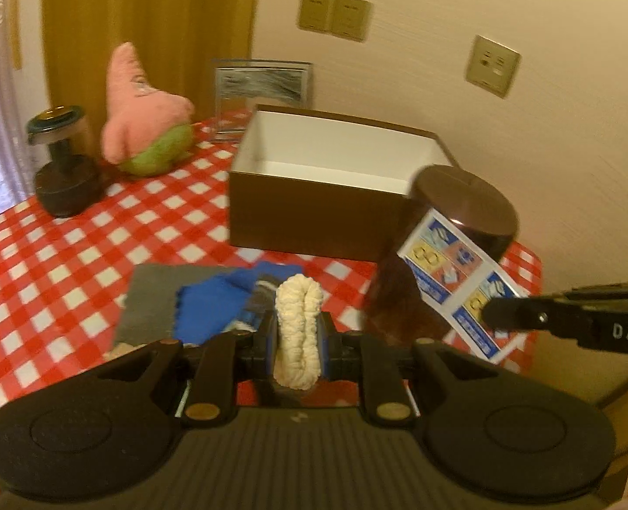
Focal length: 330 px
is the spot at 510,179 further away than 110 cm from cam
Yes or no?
no
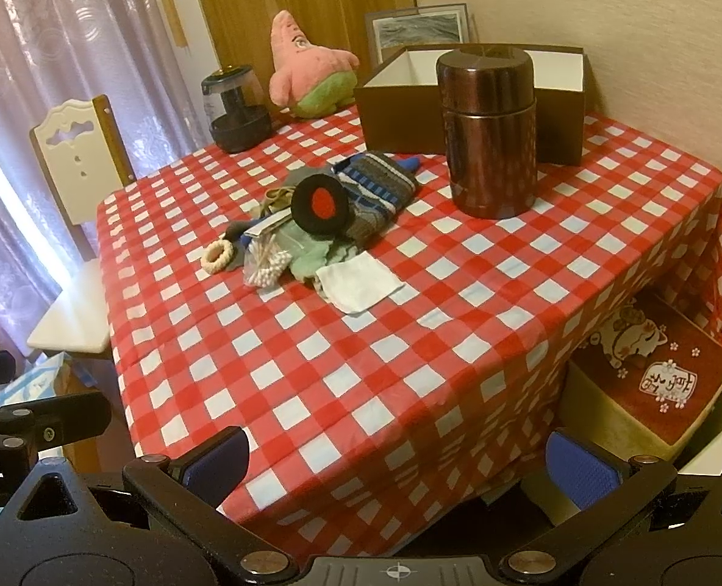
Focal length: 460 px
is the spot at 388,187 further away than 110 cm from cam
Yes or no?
no
